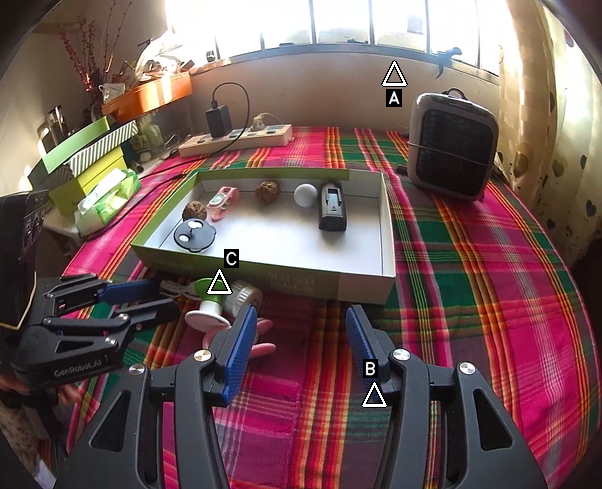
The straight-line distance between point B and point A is fifty-nine centimetres.
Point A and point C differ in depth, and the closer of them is point C.
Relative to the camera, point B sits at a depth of six centimetres.
